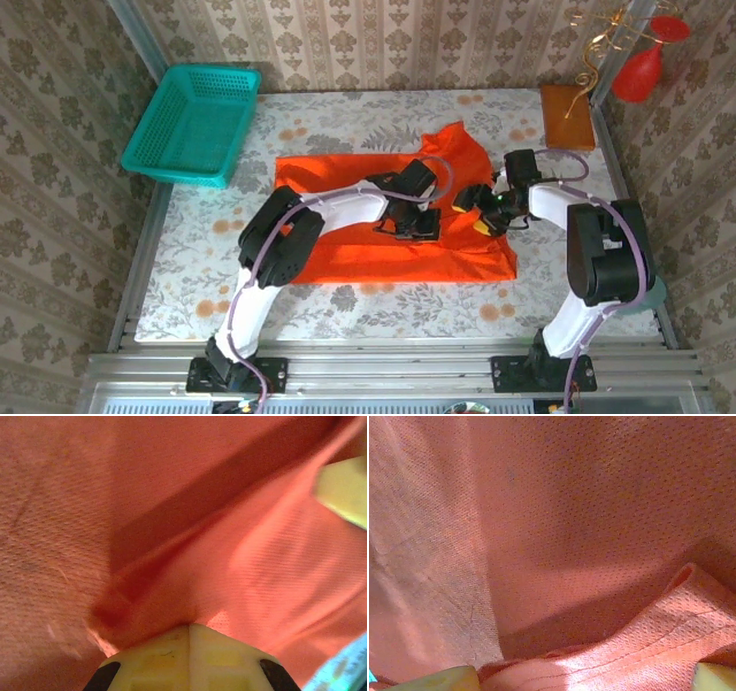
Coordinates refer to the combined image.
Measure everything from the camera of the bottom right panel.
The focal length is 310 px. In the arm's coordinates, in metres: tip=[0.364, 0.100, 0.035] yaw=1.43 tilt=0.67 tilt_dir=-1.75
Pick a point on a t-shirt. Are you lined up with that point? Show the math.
T-shirt: at (628, 673)
Where the gripper would land if lowered straight down: (611, 655)
Error right in the picture ≈ 0.005 m
Error up in the picture ≈ -0.006 m
Picture right, in the arm's axes = (cos(yaw), sin(yaw)) = (cos(1.43), sin(1.43)) = (0.140, 0.990)
Picture up, in the arm's axes = (-sin(yaw), cos(yaw)) = (-0.990, 0.140)
Move = error right × picture right + error up × picture up = 0.005 × (0.140, 0.990) + (-0.006) × (-0.990, 0.140) = (0.007, 0.004) m
Target = tip + move = (0.364, 0.100) + (0.007, 0.004) = (0.371, 0.104) m
Distance to move = √(0.007² + 0.004²) = 0.008 m
Lined up (within 0.02 m)? 0.008 < 0.02, so yes
